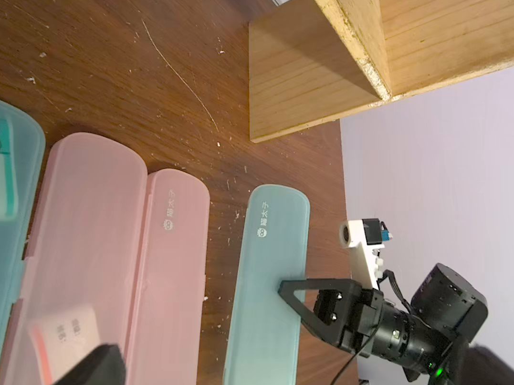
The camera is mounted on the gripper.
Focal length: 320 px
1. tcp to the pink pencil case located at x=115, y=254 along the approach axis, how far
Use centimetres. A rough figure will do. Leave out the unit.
15
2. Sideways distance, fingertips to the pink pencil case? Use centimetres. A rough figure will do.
left 16
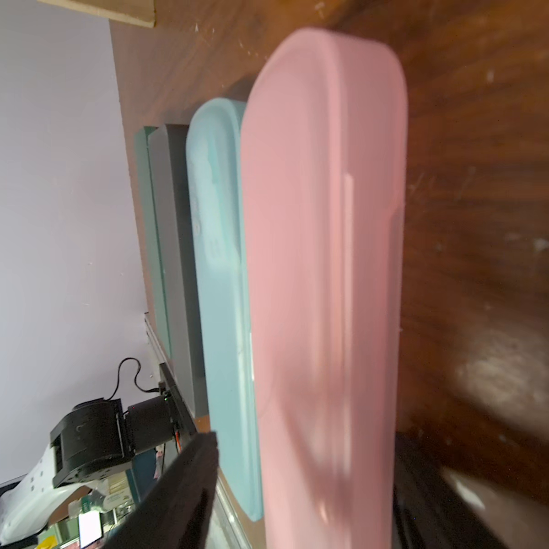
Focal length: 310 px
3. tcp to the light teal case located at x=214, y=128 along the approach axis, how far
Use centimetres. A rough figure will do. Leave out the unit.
9
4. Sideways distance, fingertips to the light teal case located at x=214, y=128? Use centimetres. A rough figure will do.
left 3
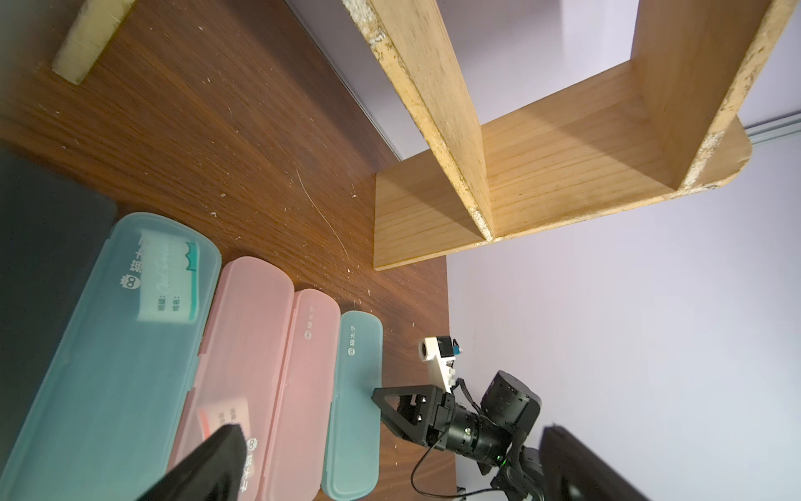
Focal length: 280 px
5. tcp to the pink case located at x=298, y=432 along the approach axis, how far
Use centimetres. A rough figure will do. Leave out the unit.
14
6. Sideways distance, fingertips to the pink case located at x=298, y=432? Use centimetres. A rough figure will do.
left 11
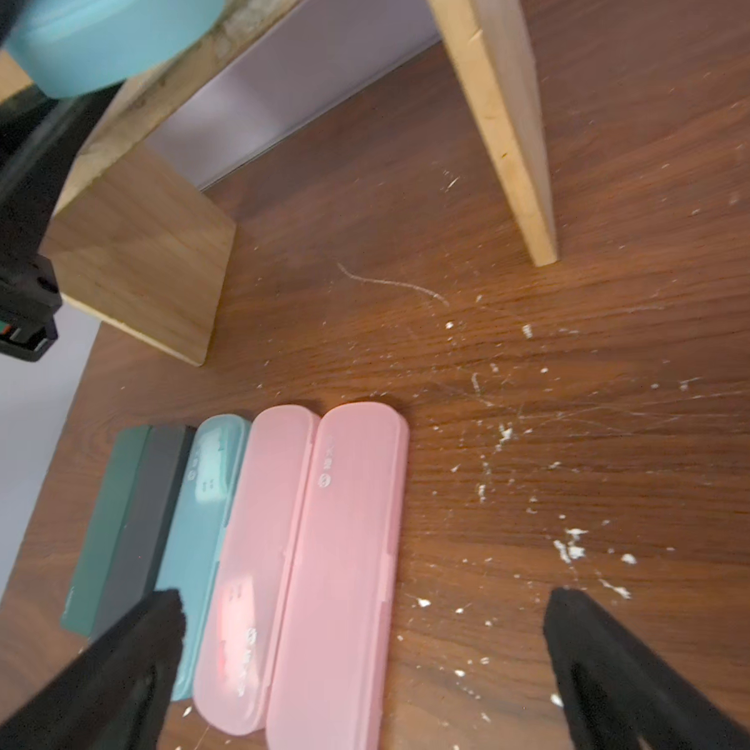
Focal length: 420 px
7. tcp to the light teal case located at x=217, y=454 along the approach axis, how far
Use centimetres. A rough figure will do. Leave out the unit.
26
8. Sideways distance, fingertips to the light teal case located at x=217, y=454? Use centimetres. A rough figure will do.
left 13
